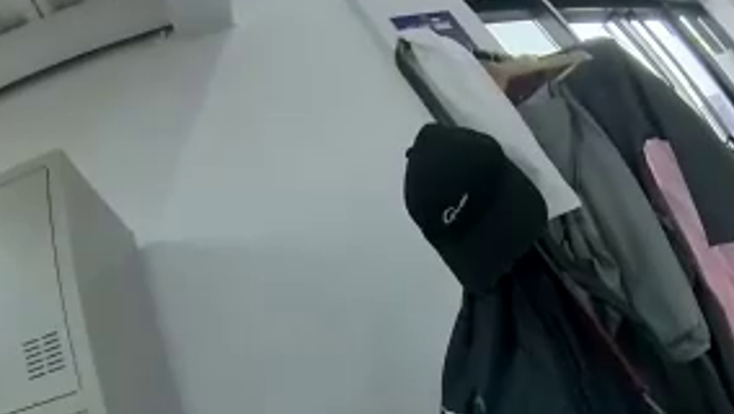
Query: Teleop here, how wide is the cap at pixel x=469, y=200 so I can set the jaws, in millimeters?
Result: Close to 152 mm.
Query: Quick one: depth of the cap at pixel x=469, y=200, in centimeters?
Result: 50.2 cm.
